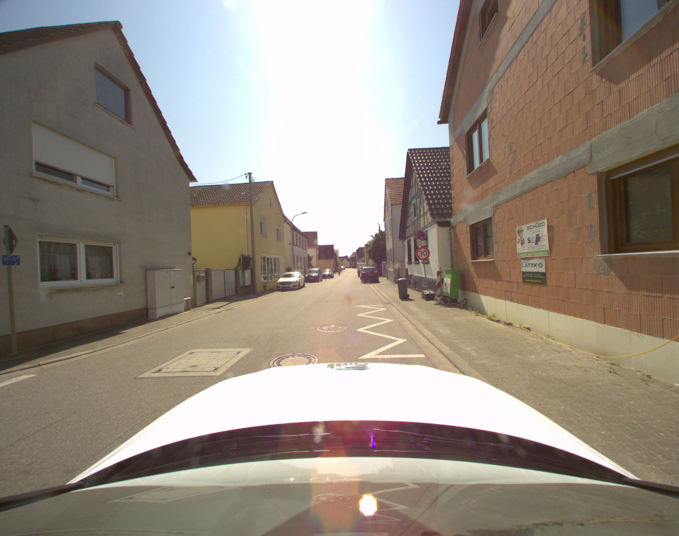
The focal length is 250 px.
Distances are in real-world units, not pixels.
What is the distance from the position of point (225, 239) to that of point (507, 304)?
720 inches

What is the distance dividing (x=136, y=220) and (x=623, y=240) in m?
12.4

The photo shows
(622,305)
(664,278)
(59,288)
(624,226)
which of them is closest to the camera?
(664,278)

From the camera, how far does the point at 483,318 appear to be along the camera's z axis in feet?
21.9

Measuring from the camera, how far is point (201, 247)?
19.0 meters

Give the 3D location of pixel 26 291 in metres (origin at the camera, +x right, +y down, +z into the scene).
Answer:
(-7.26, 0.56, 5.81)

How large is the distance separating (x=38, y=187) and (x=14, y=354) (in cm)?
381

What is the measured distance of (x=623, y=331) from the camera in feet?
11.5

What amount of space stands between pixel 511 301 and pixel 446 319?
1.58 m

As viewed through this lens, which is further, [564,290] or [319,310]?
[319,310]

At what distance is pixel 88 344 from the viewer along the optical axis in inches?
243

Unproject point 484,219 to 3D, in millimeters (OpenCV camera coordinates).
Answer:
(4117, -1365, 7458)

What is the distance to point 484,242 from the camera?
760 cm

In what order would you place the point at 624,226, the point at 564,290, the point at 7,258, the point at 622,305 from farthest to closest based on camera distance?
the point at 7,258 > the point at 564,290 > the point at 624,226 > the point at 622,305

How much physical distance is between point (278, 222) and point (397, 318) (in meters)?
19.7

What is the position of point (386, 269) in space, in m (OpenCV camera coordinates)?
(4.80, 0.34, 28.73)

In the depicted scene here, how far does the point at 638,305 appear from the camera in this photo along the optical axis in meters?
3.30

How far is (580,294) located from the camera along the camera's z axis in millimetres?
4185

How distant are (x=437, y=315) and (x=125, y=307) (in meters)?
9.90

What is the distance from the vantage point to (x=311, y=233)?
206 feet

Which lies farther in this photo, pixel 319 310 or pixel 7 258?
pixel 319 310

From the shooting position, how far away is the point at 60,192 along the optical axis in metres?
6.58

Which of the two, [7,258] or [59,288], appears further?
[59,288]
